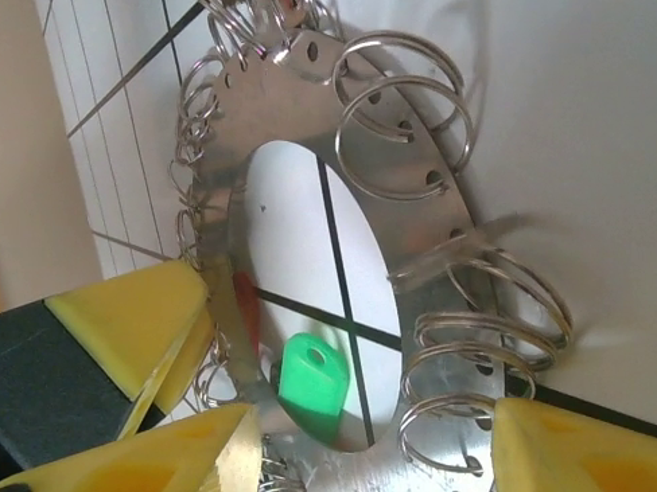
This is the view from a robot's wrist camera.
- the surface at x=431, y=324 distance to camera: 4.1 inches
- the surface at x=415, y=253 to the surface at x=431, y=324 dist: 0.6 inches
- the surface at x=275, y=186 depth (from camera): 6.2 inches
- foreground pick, the surface at x=415, y=253 vs the surface at x=144, y=14: the surface at x=415, y=253
- distance from the surface at x=275, y=186 to the surface at x=189, y=203: 3.5 inches
